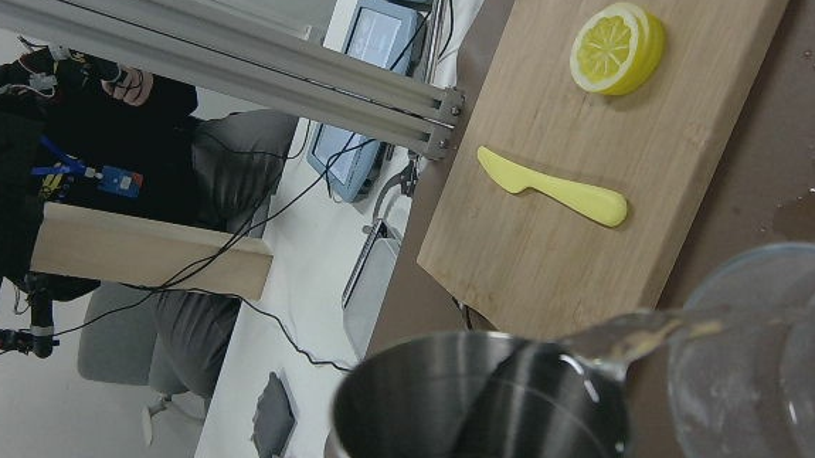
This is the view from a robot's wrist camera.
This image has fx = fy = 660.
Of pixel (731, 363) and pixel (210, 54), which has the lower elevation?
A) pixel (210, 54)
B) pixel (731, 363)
B) pixel (731, 363)
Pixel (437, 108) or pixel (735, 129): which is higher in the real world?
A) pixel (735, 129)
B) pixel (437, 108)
B) pixel (437, 108)
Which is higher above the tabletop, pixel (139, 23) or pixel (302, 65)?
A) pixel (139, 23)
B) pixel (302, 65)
A) pixel (139, 23)
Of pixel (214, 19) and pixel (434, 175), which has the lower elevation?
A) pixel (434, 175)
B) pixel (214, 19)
A) pixel (434, 175)
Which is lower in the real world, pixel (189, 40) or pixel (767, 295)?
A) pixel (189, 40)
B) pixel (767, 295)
B) pixel (767, 295)
